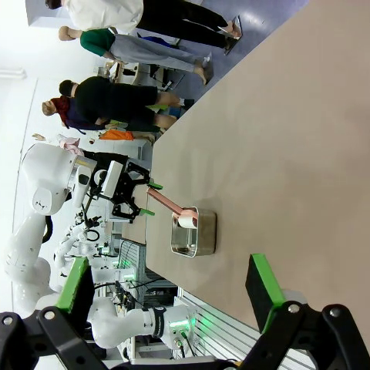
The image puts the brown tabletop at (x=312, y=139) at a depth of 415 mm.
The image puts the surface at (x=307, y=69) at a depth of 431 mm.
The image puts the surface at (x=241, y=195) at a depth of 596 mm.
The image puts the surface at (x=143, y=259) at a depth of 2153 mm.
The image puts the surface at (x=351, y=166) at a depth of 340 mm.
